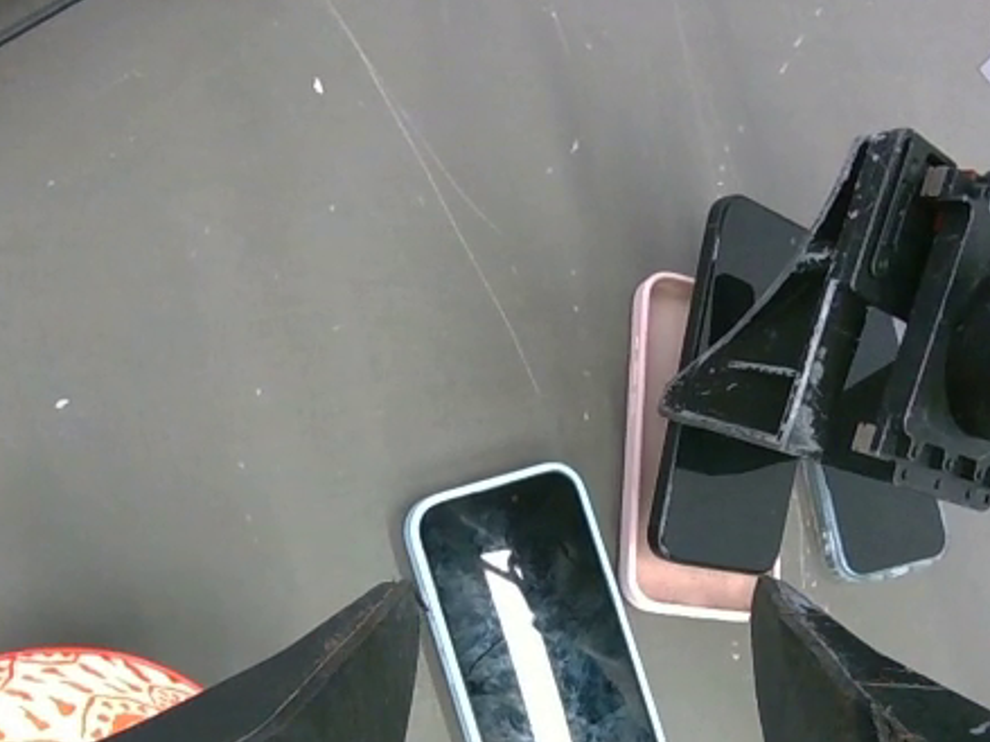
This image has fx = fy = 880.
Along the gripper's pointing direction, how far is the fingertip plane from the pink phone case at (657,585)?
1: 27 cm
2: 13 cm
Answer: 2
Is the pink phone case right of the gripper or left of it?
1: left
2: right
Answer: 2
